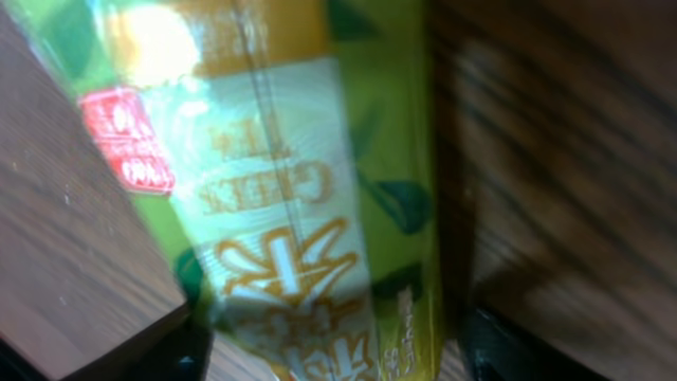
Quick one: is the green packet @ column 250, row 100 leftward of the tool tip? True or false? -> True
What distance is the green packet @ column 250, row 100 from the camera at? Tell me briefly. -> Approximately 52 mm.
